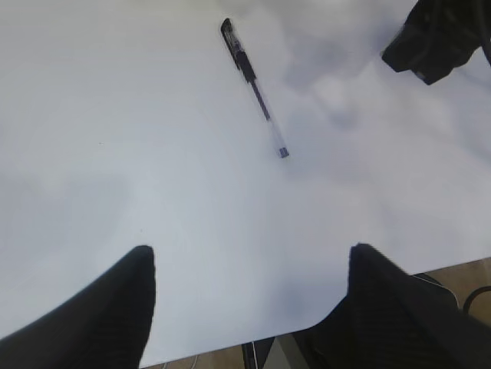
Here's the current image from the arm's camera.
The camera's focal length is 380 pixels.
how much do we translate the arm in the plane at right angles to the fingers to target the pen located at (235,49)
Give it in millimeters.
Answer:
14 millimeters left and 51 millimeters up
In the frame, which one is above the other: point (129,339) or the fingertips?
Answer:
the fingertips
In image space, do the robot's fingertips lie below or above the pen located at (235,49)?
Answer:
below
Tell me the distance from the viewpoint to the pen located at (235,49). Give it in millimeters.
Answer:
375 millimeters
